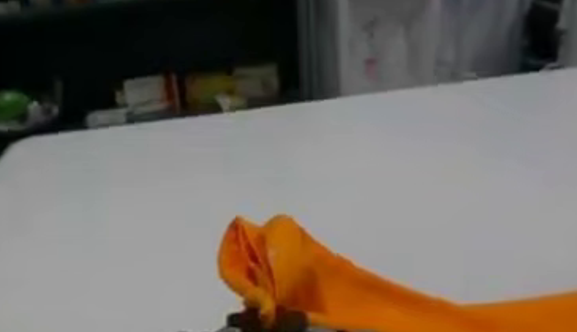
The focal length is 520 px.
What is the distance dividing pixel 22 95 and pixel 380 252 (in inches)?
59.09

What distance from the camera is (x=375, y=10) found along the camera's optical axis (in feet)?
4.903

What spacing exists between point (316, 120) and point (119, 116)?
1.167 meters

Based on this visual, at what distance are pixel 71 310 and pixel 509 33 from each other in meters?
1.963

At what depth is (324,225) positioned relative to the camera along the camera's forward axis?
1.385 feet

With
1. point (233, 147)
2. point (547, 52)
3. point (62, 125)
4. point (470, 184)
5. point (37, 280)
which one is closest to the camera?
point (37, 280)

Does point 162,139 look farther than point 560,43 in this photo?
No

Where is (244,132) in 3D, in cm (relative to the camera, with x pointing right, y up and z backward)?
(-5.3, 3.9, -61.0)

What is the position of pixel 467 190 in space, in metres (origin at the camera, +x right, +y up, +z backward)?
(0.149, -0.021, -0.456)

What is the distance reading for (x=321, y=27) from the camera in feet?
5.334

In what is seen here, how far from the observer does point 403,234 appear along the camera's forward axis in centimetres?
40.1

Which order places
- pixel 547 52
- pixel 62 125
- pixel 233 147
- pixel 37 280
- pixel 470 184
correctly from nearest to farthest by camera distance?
pixel 37 280 → pixel 470 184 → pixel 233 147 → pixel 62 125 → pixel 547 52

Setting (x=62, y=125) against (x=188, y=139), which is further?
(x=62, y=125)

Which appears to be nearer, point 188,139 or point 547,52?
point 188,139

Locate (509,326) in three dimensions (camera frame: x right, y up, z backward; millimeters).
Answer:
(109, -80, -265)

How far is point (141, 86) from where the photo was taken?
1.696 meters

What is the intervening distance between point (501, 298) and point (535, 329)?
6.8 cm

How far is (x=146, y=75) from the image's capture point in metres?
1.780

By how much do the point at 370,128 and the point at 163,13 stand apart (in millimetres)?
1310

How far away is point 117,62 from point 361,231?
1538 mm

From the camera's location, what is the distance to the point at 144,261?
1.286 ft

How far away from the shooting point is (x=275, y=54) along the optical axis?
71.57 inches

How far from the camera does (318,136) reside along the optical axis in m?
0.580
